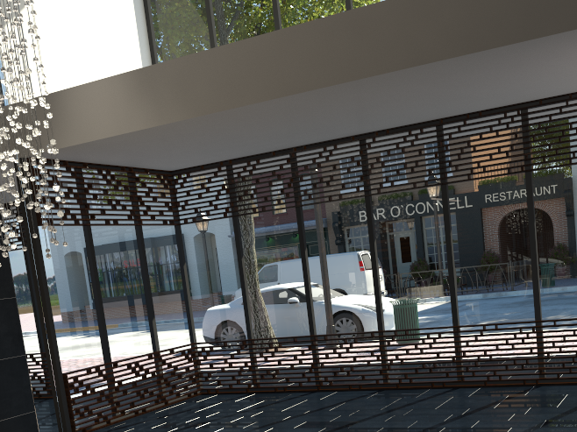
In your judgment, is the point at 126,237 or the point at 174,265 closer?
the point at 126,237

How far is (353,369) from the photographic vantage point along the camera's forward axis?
336 inches

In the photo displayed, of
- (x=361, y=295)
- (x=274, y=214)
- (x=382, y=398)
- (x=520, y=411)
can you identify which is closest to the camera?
(x=520, y=411)

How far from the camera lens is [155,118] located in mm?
6943

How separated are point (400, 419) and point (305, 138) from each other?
3.23 metres

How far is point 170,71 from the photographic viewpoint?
6857 millimetres

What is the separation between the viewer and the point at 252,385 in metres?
9.20

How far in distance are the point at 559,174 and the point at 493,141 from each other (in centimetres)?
73

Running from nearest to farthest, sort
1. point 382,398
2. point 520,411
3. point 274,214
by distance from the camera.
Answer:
point 520,411 → point 382,398 → point 274,214

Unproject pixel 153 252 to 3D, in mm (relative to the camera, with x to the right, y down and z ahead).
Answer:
(-1619, 455, 9271)

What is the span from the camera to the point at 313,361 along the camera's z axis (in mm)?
8756

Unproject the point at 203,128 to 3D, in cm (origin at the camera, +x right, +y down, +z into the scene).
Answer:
(-76, -76, 724)

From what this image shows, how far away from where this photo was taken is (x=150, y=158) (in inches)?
337

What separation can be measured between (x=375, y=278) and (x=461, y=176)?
1.42 m

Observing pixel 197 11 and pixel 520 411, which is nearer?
pixel 520 411

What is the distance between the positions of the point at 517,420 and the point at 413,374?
86.5 inches

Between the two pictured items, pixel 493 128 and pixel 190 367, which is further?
pixel 190 367

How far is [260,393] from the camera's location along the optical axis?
9102 mm

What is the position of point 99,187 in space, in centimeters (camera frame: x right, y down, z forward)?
(-206, -28, 868)

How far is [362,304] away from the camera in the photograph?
8.49 meters

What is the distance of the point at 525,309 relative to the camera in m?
7.60

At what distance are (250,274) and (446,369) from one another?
2.66 metres

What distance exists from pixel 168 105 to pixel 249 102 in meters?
0.81
